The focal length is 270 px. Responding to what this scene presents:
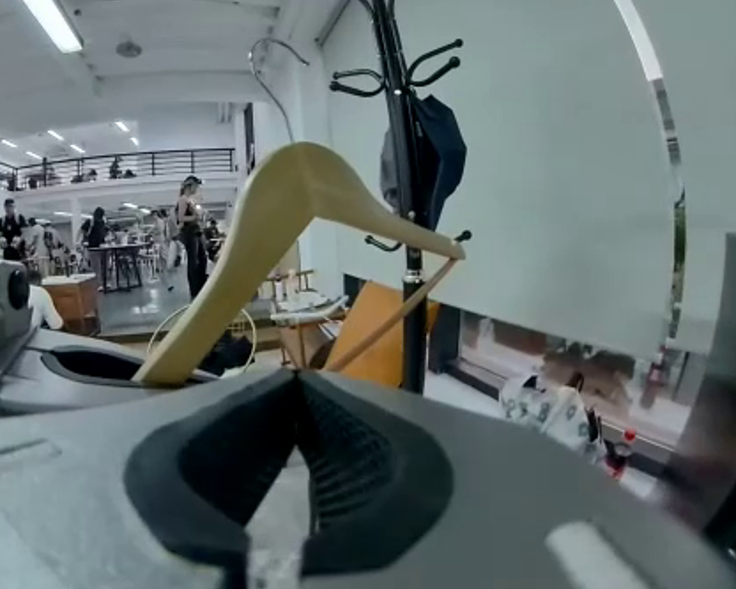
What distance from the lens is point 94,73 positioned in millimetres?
1167

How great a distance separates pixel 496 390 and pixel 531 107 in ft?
3.220

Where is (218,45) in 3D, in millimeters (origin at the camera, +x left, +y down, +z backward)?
(1283, -2311, -1540)

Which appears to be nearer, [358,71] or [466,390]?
[358,71]

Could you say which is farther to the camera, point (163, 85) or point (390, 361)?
point (163, 85)

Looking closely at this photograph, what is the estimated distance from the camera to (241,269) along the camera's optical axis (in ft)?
0.386

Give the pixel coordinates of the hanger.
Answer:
[259, 229]

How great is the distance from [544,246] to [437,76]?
0.546m

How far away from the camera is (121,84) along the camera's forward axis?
57.67 inches

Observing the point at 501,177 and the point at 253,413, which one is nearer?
the point at 253,413

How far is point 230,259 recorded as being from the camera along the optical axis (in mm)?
112

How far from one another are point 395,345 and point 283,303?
0.763 meters

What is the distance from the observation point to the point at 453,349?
4.350ft

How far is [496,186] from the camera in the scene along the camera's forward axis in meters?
0.806

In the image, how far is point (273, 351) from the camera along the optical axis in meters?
2.310

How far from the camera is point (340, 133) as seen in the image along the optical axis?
1598mm

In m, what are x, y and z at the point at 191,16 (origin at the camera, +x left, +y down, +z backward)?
(1.276, -2.180, -1.086)

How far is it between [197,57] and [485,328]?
3284mm
